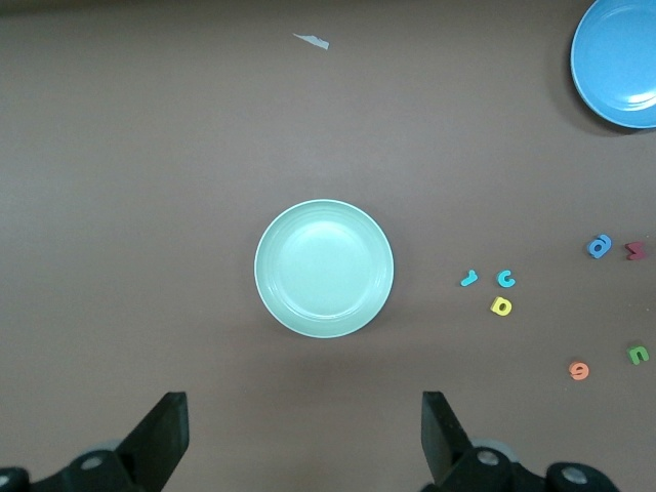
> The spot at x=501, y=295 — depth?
Looking through the camera, the spot at x=501, y=295 is about 581 millimeters away.
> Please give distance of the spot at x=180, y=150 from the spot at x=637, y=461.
The actual distance between the spot at x=180, y=150 and the spot at x=637, y=461 is close to 821 millimeters.
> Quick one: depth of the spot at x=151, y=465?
From the viewpoint of this photo, the spot at x=151, y=465 is 120 millimeters away.
